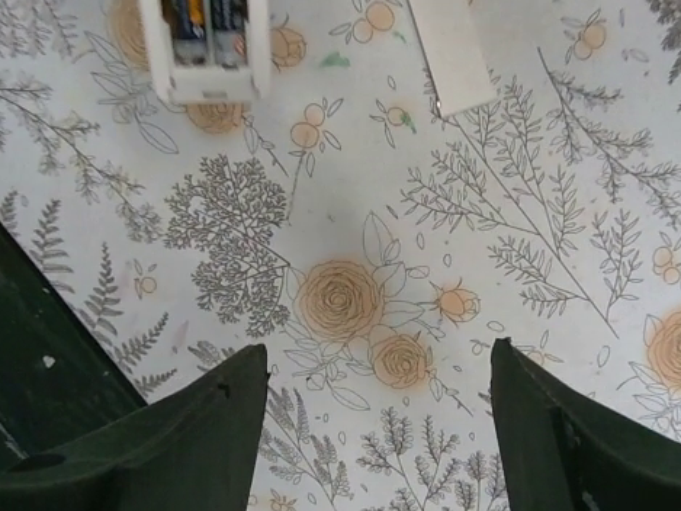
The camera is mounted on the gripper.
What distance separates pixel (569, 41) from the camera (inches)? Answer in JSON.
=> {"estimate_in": 9.7}
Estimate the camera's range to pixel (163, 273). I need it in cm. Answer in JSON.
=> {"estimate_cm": 27.5}
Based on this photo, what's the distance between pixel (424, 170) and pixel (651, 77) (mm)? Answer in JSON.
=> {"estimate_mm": 109}
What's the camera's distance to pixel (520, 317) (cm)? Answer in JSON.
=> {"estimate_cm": 26.4}
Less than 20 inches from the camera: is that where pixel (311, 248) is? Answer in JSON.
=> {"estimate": true}
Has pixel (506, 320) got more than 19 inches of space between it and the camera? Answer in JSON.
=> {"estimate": false}
